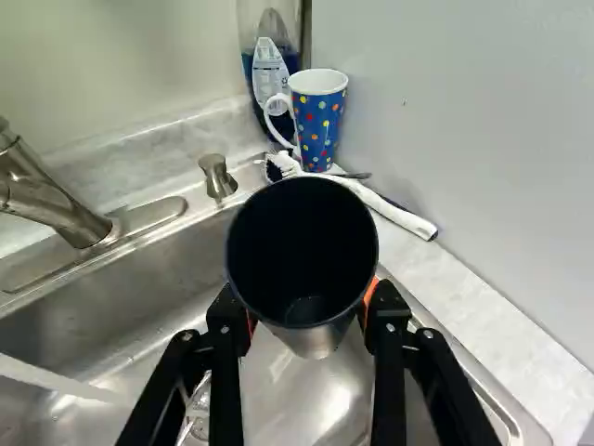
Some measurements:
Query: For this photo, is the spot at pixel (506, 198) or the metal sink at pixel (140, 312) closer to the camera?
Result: spot at pixel (506, 198)
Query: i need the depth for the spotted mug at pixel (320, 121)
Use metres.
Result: 0.331
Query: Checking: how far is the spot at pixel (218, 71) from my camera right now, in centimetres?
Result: 37.2
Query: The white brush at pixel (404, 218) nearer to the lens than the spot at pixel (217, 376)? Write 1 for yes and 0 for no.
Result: 0
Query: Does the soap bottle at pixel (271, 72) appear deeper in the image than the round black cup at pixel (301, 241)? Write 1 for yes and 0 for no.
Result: 1
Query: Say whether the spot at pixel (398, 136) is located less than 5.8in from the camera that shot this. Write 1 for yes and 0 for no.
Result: 0
